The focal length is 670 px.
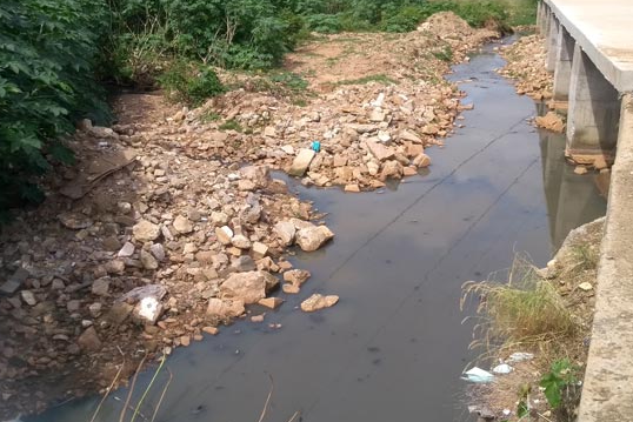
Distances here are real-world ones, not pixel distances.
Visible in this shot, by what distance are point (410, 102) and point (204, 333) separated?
7.53 m

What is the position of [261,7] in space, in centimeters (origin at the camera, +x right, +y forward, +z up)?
(-116, 1432, 434)

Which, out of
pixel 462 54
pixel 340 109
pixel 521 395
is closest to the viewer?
pixel 521 395

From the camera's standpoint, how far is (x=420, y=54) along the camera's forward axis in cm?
1725

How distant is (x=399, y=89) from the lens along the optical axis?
12613mm

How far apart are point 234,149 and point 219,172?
4.90ft

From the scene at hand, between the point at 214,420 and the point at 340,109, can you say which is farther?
the point at 340,109

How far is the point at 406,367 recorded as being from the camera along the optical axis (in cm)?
511

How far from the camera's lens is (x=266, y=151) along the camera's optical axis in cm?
968

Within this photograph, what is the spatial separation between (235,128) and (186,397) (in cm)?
596

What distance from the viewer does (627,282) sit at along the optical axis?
3.59 meters

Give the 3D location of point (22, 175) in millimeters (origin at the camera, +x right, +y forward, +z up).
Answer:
(-2739, 6419, 332)

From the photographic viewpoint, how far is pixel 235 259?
655cm

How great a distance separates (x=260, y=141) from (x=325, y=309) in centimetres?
450

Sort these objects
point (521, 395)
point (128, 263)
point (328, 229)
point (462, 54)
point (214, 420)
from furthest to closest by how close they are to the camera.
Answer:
point (462, 54) > point (328, 229) > point (128, 263) > point (214, 420) > point (521, 395)

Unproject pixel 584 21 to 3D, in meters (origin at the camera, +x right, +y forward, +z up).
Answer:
(4.61, 11.34, 3.27)

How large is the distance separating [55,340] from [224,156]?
14.9ft

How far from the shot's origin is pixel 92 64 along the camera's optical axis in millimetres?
10306

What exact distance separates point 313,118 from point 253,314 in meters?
5.38

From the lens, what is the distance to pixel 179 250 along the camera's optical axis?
657 cm

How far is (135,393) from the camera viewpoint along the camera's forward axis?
4.90 meters

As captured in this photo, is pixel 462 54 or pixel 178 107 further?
pixel 462 54

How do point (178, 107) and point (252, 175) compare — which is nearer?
point (252, 175)
